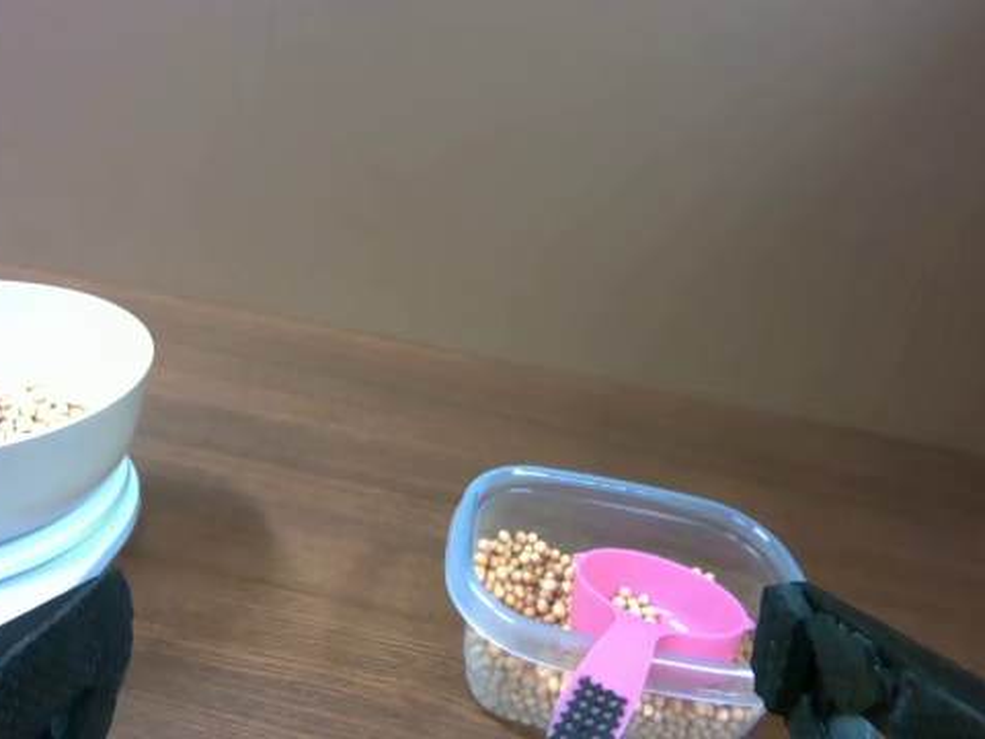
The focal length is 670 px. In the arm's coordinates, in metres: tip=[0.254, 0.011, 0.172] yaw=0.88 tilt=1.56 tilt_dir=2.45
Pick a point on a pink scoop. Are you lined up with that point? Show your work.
Pink scoop: pixel (633, 571)
Spot straight below the gripper: below the picture
Offset right in the picture ≈ 0.111 m
Offset up in the picture ≈ 0.180 m
Picture right, in the arm's axes = (cos(yaw), sin(yaw)) = (cos(0.88), sin(0.88)) = (0.637, 0.771)
Picture up, in the arm's axes = (-sin(yaw), cos(yaw)) = (-0.771, 0.637)
Move = offset right × picture right + offset up × picture up = 0.111 × (0.637, 0.771) + 0.180 × (-0.771, 0.637) = (-0.068, 0.200) m
Goal = tip + move = (0.254, 0.011) + (-0.068, 0.200) = (0.186, 0.211) m
Length of the move = √((-0.068)² + 0.200²) = 0.211 m
Lined up (within 0.02 m)? 0.211 ≥ 0.02, so no
